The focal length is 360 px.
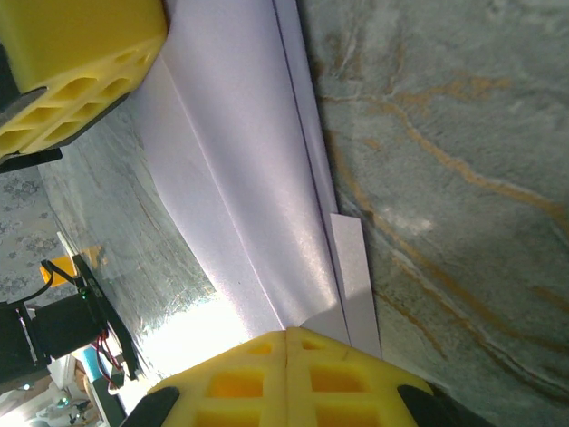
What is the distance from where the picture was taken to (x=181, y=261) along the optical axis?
0.151 meters

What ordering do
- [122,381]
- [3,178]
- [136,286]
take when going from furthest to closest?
[3,178], [122,381], [136,286]

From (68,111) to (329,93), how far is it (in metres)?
0.081

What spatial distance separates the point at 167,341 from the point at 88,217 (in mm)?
159

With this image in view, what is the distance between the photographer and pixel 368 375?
0.068 metres

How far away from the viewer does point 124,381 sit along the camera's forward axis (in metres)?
0.416

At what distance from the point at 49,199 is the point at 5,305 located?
0.842ft

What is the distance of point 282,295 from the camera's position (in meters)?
0.094

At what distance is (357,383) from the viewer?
70mm

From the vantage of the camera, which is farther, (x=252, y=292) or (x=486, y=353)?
(x=252, y=292)

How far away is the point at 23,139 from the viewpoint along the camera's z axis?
0.327 feet

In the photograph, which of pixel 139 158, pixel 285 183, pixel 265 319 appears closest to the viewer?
pixel 285 183

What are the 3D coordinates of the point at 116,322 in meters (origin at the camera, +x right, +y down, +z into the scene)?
(-0.178, 0.115, 0.373)

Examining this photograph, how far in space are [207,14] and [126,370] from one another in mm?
415

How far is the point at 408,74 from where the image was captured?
0.161ft

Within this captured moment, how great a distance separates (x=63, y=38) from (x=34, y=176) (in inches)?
25.68

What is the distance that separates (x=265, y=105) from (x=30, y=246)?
0.737 m

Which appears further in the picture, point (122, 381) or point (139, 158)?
point (122, 381)

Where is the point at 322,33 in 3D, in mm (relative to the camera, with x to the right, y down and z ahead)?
(6, -30, 58)

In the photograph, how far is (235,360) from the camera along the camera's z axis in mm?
74

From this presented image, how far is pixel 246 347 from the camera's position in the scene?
0.263 ft

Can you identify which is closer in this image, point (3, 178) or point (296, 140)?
point (296, 140)

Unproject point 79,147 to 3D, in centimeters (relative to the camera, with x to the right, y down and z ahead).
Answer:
(-14.6, -4.7, 25.1)
